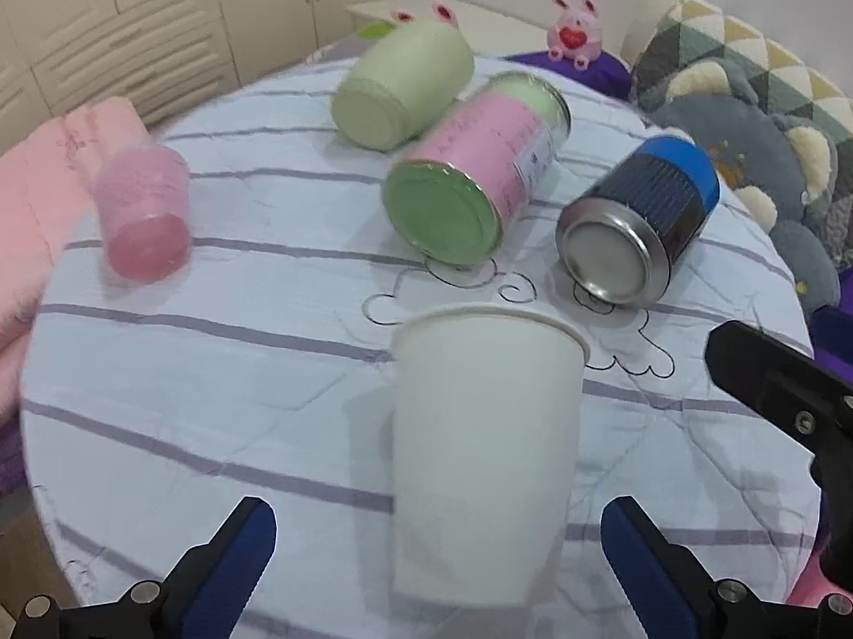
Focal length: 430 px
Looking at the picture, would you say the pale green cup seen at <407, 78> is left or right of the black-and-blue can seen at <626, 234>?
left
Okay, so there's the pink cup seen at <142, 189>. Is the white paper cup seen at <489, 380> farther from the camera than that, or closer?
closer
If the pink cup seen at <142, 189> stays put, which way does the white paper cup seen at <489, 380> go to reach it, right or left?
left
